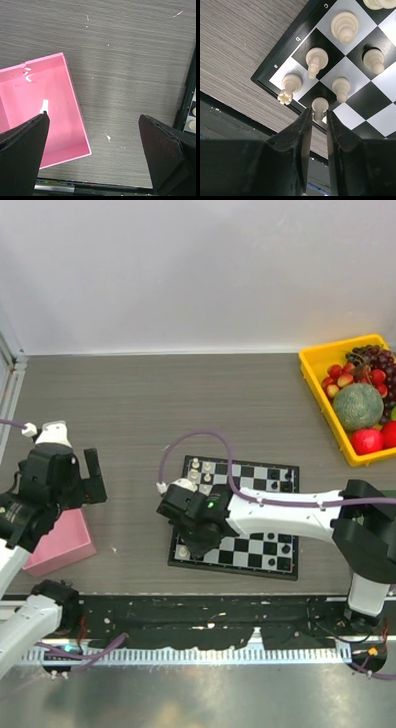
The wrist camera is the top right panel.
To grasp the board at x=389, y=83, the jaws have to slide right.
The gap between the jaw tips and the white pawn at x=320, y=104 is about 9 mm.
